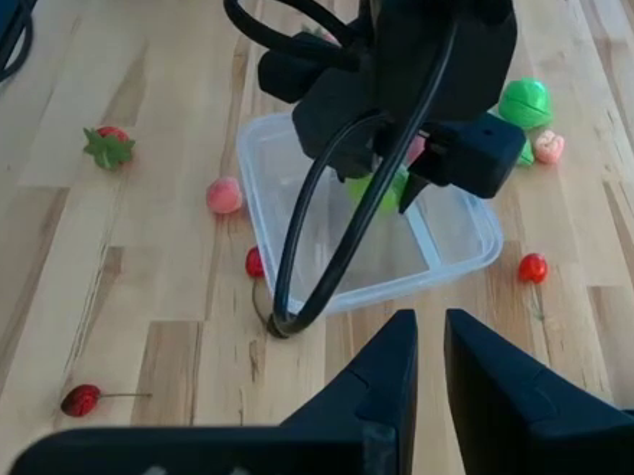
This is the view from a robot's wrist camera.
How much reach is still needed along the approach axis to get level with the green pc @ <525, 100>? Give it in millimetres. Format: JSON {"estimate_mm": 381}
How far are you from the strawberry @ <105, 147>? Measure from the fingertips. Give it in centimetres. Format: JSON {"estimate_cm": 39.9}
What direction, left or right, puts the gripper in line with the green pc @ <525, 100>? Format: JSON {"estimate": "right"}
